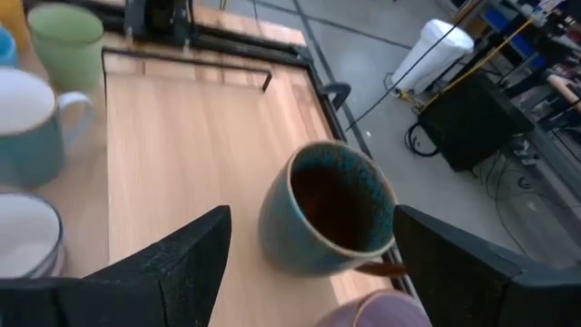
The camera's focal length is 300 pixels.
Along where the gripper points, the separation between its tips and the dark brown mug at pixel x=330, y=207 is 163 millimeters.
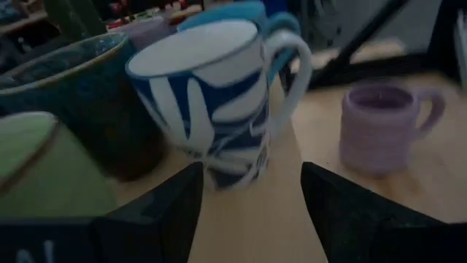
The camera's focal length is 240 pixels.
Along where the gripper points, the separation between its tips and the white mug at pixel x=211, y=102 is 25 millimeters.
